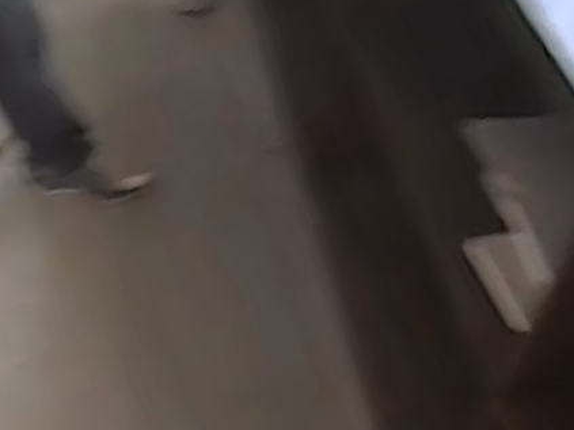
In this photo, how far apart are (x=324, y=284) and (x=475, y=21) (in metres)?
0.633

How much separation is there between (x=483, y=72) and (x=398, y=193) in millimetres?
246

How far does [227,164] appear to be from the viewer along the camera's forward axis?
213.0cm

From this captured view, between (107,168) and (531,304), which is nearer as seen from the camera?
(531,304)

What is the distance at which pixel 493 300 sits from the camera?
1.320 metres

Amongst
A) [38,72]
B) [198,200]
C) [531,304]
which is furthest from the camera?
[198,200]

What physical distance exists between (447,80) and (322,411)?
0.676 m

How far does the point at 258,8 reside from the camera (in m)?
2.617

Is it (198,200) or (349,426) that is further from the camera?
(198,200)

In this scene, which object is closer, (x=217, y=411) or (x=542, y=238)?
(x=542, y=238)

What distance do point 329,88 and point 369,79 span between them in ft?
0.521

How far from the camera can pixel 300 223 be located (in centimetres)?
204.1

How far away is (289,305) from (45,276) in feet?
1.640

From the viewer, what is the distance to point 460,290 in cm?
134.0

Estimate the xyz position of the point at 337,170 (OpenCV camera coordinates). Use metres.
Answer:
(0.088, -0.082, 1.790)

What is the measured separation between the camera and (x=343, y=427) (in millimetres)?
1875

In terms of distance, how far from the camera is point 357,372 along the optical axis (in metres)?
1.873

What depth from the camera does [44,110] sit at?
1.881m

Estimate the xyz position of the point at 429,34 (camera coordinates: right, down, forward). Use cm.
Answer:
(23.4, -30.3, 165.6)

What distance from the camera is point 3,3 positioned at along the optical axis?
167.5cm

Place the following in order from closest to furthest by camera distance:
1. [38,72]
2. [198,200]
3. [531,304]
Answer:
[531,304] → [38,72] → [198,200]

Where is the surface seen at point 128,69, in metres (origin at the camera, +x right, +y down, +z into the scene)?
(-0.426, -0.390, 2.543)

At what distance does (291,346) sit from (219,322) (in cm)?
16.3
